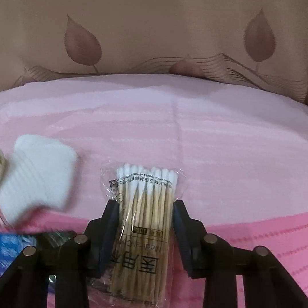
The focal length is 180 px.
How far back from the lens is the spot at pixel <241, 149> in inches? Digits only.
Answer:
7
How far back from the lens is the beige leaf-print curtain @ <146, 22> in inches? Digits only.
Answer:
6
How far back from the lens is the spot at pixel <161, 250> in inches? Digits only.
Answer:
4
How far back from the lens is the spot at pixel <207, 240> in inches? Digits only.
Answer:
3
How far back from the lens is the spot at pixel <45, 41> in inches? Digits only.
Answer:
7
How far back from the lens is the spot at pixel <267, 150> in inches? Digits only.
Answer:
7
